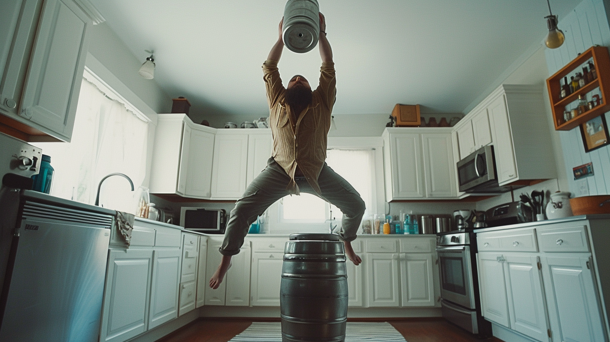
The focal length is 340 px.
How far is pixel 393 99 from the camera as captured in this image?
185 inches

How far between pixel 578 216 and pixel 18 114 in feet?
10.4

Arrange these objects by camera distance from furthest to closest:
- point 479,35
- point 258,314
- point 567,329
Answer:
point 258,314, point 479,35, point 567,329

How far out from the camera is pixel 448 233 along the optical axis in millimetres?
3703

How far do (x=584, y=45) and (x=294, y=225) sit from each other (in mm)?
3567

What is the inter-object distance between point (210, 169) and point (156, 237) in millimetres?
1870

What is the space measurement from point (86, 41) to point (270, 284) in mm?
2870

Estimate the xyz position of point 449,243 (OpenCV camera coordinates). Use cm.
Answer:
(153, 77, 364)

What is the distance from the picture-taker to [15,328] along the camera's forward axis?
1.46 meters

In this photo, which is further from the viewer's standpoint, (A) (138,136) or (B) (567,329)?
(A) (138,136)

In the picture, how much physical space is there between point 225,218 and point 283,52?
2.21m

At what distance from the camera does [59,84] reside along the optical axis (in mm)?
2047

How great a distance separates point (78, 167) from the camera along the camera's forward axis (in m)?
2.88

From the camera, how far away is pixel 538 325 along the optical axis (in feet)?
7.91

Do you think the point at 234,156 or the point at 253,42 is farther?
the point at 234,156

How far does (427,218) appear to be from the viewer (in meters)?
4.47

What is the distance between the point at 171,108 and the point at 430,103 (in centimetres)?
363

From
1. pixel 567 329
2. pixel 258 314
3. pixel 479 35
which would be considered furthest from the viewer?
pixel 258 314

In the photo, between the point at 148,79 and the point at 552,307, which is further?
the point at 148,79

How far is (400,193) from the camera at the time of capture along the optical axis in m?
4.48

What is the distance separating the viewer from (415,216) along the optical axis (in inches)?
184

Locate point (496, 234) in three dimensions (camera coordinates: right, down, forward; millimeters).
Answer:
(1654, 553, 2969)

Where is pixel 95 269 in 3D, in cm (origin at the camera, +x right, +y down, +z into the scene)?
(-121, 57, 199)
